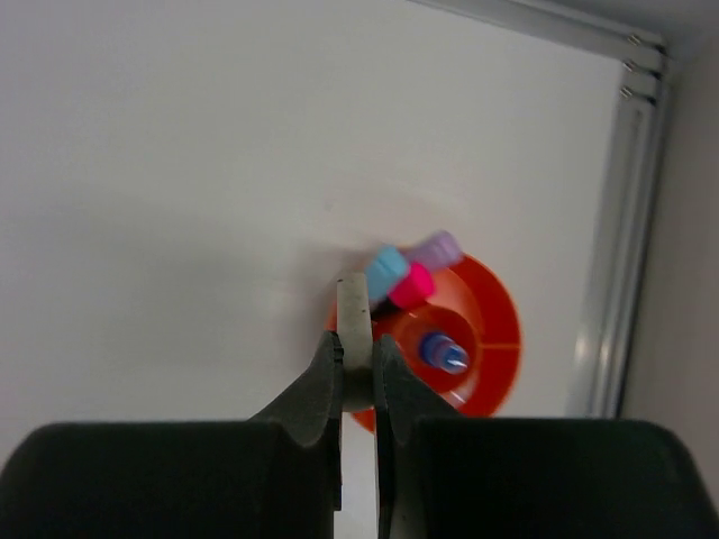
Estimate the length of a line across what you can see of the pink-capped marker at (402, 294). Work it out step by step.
Real size ≈ 2.1 cm
Edges: (394, 288), (416, 306)
Apparent size = √((416 - 394)² + (306 - 288)²) = 28 px
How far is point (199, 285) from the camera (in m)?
0.395
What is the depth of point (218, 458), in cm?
3.2
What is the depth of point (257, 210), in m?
0.402
